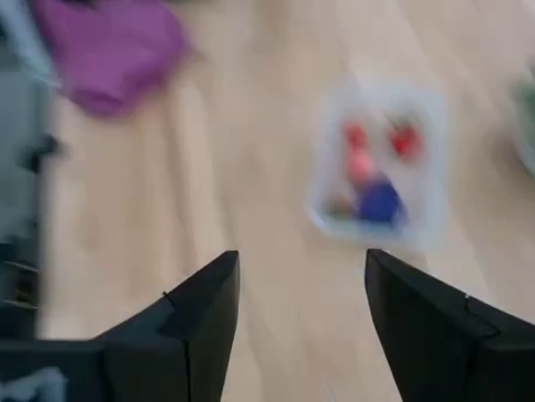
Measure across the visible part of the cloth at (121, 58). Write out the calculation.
True span: about 19.5 cm
Edge pixels: (51, 58), (181, 58)
Span in the image = 181 - 51 = 130 px
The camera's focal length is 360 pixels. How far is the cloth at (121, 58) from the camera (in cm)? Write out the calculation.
Distance from the camera = focal length * true span / span in the image = 360 * 19.5 / 130 = 54.0 cm
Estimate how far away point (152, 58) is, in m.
0.48
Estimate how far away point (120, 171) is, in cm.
46.1
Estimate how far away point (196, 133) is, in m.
0.47
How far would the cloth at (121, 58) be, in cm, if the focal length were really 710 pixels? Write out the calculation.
Distance from the camera = focal length * true span / span in the image = 710 * 19.5 / 130 = 106.5 cm
